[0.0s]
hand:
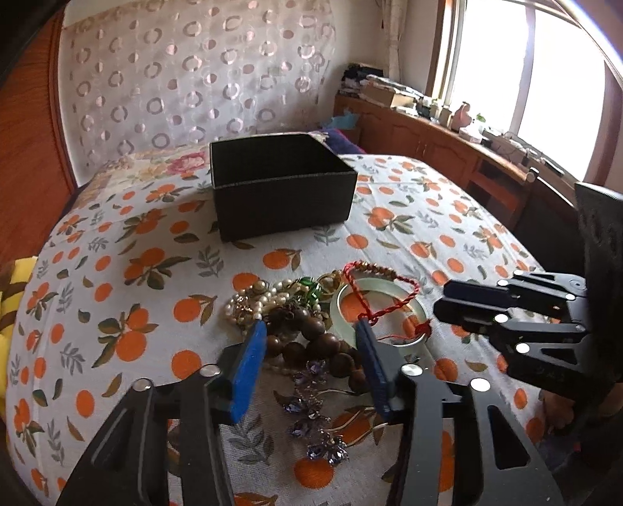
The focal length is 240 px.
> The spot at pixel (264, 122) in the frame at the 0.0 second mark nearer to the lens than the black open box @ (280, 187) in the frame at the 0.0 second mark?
no
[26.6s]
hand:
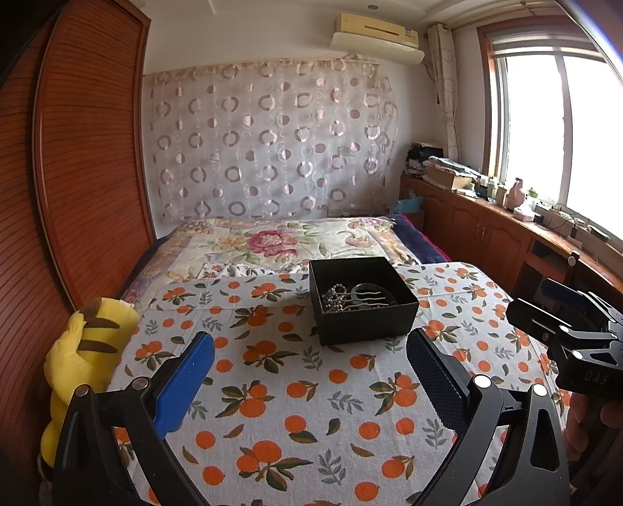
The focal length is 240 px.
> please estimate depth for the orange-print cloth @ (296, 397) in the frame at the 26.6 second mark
about 0.228 m
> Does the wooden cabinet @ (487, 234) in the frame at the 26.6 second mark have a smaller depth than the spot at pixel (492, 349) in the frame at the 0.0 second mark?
no
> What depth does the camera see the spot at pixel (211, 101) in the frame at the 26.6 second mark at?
about 1.566 m
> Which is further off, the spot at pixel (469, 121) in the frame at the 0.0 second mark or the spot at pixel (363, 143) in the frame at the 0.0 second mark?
the spot at pixel (363, 143) in the frame at the 0.0 second mark
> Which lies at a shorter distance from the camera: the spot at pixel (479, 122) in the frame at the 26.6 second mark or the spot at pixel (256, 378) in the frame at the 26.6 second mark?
the spot at pixel (256, 378) in the frame at the 26.6 second mark
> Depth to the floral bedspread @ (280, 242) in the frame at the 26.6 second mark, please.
about 1.212 m
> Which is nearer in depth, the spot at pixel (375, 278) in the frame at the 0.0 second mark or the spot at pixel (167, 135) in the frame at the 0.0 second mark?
the spot at pixel (375, 278) in the frame at the 0.0 second mark
